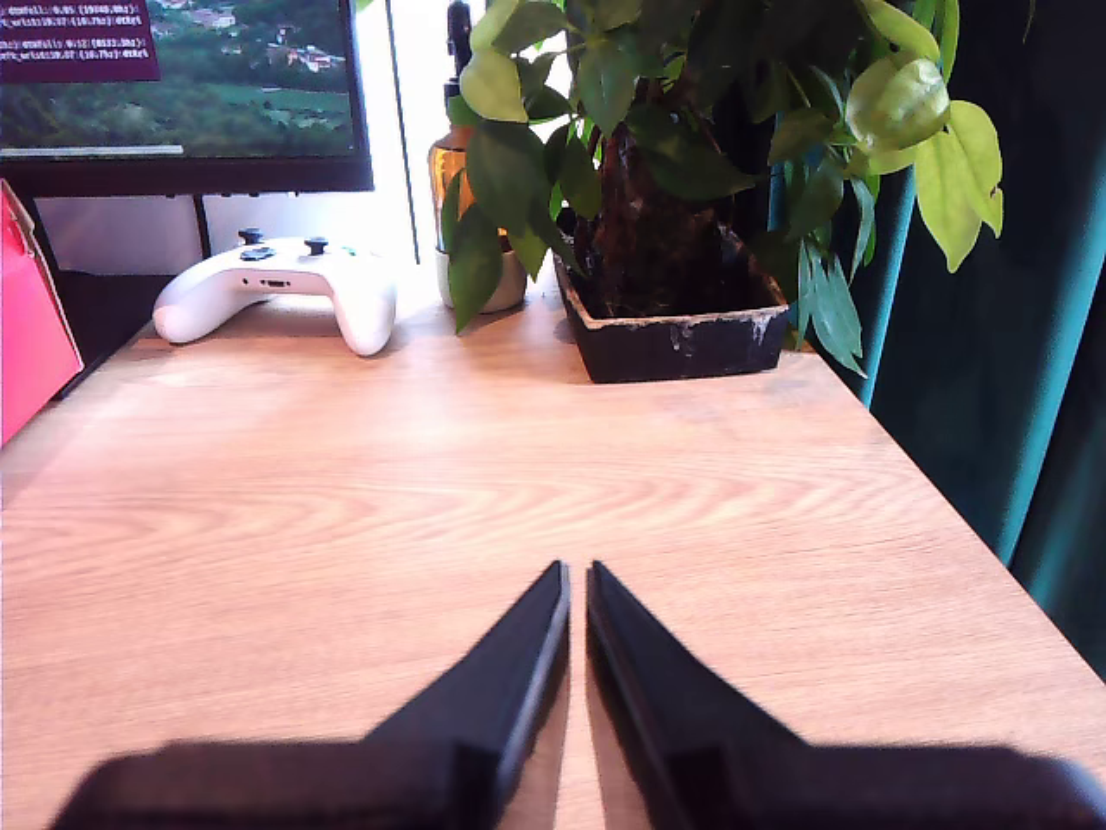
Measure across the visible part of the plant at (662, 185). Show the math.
Physical size ≈ 30.1 cm
Endpoints: (453, 185), (997, 185)
Size in pixels = 997 - 453 = 544 px
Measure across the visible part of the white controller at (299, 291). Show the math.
Physical size ≈ 14.7 cm
Endpoints: (170, 283), (394, 297)
Size in pixels = sqrt((394 - 170)^2 + (297 - 283)^2) = 224 px
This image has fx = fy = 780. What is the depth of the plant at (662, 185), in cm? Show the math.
Distance = focal length * physical size / size in pixels = 780 * 30.1 / 544 = 43.2 cm
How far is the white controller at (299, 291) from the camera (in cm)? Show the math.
Distance = focal length * physical size / size in pixels = 780 * 14.7 / 224 = 51.2 cm
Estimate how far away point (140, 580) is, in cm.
32.8
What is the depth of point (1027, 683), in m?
0.280
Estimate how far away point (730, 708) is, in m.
0.084
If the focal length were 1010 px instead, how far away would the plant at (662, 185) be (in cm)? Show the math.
Distance = focal length * physical size / size in pixels = 1010 * 30.1 / 544 = 55.9 cm
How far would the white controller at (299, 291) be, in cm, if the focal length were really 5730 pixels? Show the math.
Distance = focal length * physical size / size in pixels = 5730 * 14.7 / 224 = 376.0 cm
